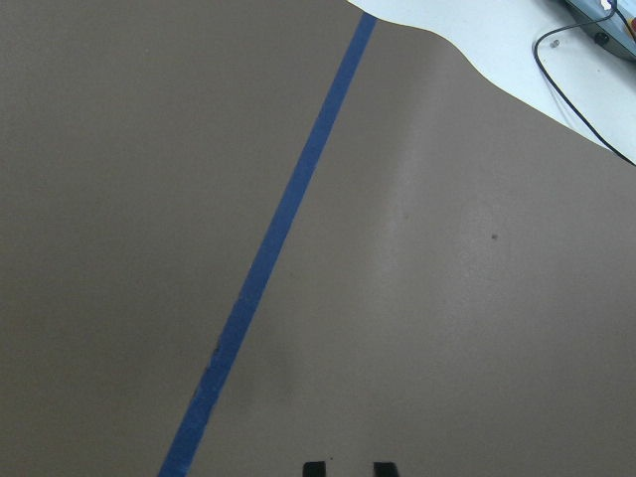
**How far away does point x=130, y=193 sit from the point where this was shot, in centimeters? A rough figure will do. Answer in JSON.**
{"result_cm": 22}

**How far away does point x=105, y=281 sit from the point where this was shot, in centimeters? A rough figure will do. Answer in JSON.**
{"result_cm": 20}

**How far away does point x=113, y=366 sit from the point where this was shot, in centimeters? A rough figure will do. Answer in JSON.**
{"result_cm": 19}

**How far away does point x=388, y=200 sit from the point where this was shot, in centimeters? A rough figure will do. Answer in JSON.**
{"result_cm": 26}

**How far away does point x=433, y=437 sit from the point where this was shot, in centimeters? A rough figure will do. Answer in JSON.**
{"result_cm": 22}

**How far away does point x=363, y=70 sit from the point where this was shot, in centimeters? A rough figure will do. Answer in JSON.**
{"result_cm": 29}

